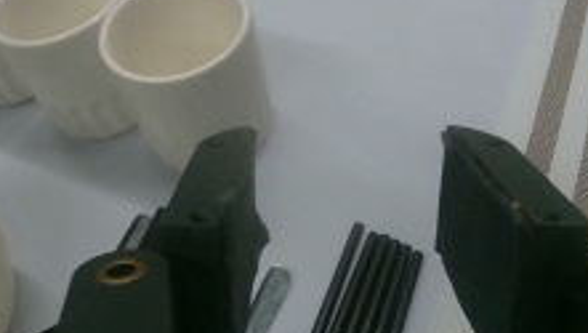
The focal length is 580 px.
Guess how far the point at (38, 305) is from the lens.
A) 24.3 cm
B) 11.1 cm
C) 53.5 cm

A

Estimate depth: the point at (307, 211).
A) 7.5 cm
B) 25.1 cm
C) 13.7 cm
D) 4.1 cm

B

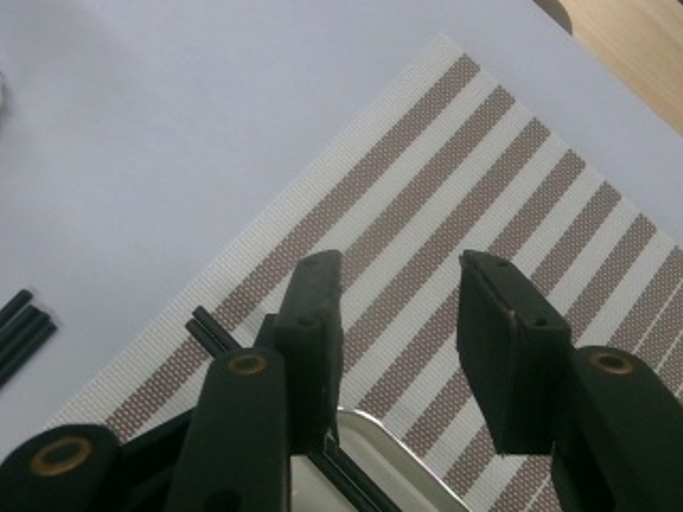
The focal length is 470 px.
Guess how far the point at (297, 86) is from the lens.
A) 2.1 cm
B) 20.8 cm
C) 4.5 cm
D) 9.6 cm

B

Estimate depth: the point at (530, 80).
A) 33.4 cm
B) 22.0 cm

B

